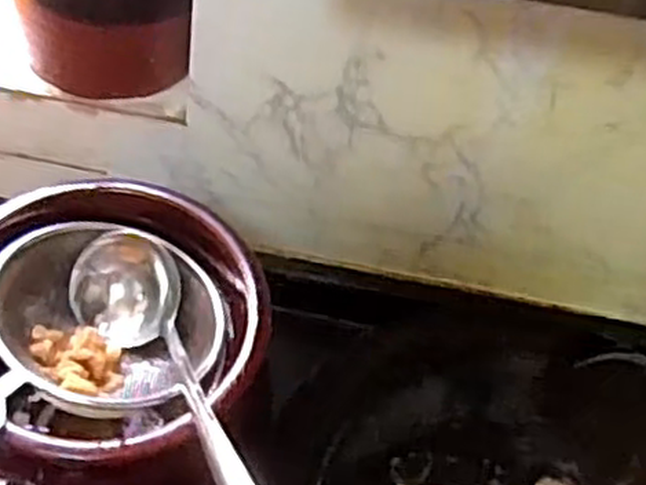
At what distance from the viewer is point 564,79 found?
0.607 metres

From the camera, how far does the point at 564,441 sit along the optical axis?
0.648 m

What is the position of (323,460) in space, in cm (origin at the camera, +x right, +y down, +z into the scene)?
(-0.1, 14.3, 60.0)

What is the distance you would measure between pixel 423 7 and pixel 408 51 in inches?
1.31

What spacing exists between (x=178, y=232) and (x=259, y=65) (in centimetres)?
13.4

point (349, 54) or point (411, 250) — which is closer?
point (349, 54)

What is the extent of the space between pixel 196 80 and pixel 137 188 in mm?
114

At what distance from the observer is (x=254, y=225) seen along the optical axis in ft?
2.461

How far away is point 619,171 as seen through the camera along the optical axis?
2.177ft

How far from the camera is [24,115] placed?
2.234ft

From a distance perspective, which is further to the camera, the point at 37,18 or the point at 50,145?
the point at 50,145

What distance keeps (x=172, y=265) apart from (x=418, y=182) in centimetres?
20.9

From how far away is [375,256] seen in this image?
75.6 cm

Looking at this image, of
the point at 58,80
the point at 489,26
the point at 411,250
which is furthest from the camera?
the point at 411,250

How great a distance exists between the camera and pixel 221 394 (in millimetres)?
482

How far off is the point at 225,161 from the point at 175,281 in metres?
0.156

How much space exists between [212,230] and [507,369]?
23.7 cm

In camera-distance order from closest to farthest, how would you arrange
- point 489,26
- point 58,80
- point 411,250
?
point 489,26 → point 58,80 → point 411,250

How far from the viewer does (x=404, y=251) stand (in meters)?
0.750

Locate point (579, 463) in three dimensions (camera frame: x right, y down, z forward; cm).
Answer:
(17.4, 15.1, 64.4)

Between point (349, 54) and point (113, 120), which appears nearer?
point (349, 54)

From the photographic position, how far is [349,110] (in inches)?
25.16

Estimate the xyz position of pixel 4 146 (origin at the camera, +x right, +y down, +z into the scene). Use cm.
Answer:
(-25.7, -7.8, 71.6)
